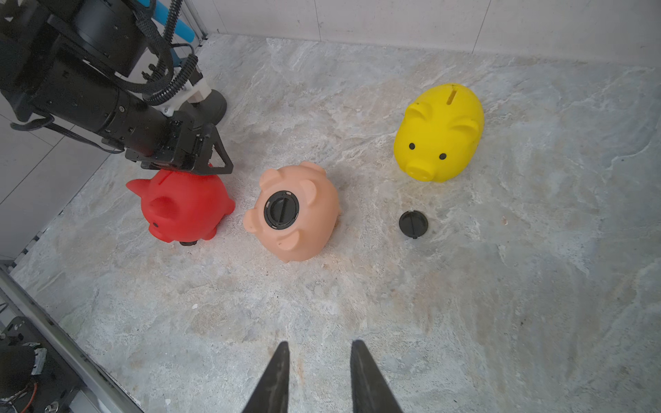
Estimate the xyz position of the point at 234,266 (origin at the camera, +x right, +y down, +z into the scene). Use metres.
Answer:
(-0.132, 0.068, 0.358)

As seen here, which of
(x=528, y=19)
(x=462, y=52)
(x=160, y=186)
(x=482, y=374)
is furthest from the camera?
(x=462, y=52)

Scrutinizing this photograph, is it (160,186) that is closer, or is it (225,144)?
(160,186)

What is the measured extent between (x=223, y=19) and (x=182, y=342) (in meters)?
0.742

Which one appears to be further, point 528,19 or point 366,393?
point 528,19

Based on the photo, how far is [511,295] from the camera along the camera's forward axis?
0.883 feet

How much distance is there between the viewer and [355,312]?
0.296 metres

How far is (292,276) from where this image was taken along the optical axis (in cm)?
33.2

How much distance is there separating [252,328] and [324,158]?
10.70 inches

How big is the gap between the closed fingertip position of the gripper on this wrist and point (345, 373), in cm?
21.5

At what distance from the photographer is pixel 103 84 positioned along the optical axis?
0.233 metres

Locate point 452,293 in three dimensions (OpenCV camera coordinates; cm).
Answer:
(16.2, 8.5, 28.2)

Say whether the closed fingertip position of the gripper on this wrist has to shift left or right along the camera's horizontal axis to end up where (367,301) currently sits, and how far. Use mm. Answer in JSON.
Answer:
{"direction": "right", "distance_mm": 61}

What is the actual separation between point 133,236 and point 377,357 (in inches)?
17.87

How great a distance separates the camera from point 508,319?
0.855 ft

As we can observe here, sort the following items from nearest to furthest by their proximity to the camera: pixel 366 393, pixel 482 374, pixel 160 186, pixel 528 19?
pixel 366 393
pixel 482 374
pixel 160 186
pixel 528 19

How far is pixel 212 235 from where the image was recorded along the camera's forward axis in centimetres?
38.2

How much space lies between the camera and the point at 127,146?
27.1cm

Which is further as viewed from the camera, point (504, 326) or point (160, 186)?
point (160, 186)

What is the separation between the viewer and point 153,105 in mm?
271

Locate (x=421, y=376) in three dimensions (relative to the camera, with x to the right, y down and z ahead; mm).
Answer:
(112, 162, 256)

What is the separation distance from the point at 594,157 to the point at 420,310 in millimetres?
309

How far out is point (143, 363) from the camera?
32.6cm

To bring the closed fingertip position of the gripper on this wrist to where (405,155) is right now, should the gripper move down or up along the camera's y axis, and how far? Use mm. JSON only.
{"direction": "up", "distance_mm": 127}

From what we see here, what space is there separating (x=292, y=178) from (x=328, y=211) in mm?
56

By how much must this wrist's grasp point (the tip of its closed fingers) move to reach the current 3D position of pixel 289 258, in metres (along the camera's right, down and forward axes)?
(-0.039, -0.004, 0.192)

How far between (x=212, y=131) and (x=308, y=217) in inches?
7.33
